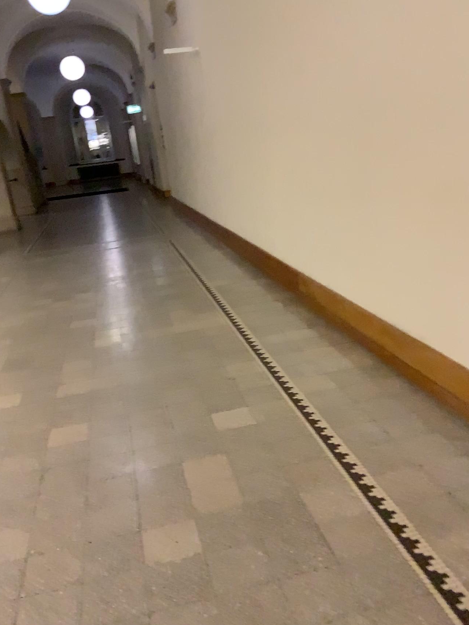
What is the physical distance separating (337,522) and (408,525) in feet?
0.78

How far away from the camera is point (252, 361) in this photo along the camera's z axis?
11.6ft

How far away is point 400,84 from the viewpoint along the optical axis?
2.70 meters

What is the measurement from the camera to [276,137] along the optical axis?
463 cm

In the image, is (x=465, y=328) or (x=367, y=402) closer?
(x=465, y=328)

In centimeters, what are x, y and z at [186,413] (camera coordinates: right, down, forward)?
(-24, 51, 296)

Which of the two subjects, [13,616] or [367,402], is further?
[367,402]

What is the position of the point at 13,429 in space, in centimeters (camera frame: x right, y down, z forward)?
(-114, 60, 300)

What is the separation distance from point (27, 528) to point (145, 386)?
1.25 m

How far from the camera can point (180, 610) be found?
171 centimetres

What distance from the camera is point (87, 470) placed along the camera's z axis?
2527 mm

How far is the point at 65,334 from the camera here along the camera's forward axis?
443 centimetres

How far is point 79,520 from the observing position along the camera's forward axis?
2.19 m

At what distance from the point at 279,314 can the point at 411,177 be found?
184 cm

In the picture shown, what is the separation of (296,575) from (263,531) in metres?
0.24

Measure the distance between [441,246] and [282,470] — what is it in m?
1.21

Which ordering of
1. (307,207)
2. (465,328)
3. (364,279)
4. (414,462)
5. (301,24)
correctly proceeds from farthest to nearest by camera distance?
(307,207), (301,24), (364,279), (465,328), (414,462)

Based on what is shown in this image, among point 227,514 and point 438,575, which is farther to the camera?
point 227,514

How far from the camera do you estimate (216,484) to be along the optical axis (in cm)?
232

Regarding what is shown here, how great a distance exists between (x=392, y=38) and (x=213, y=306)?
2523 mm

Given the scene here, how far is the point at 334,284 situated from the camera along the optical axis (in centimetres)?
401

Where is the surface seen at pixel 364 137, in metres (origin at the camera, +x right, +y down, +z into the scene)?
(0.70, -0.95, 3.15)

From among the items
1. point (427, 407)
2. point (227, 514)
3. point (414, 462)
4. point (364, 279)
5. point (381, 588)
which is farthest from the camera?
point (364, 279)
